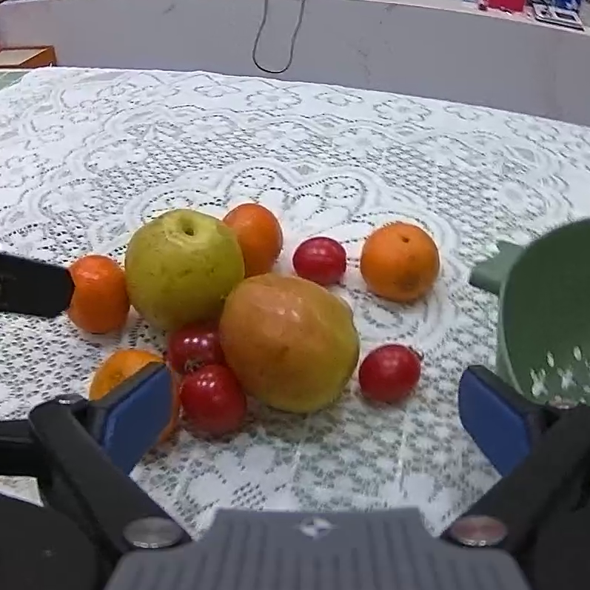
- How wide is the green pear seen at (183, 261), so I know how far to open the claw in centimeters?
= 6.2
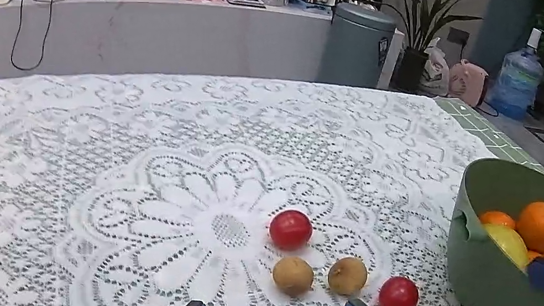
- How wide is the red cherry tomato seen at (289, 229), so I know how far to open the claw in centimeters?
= 3.1
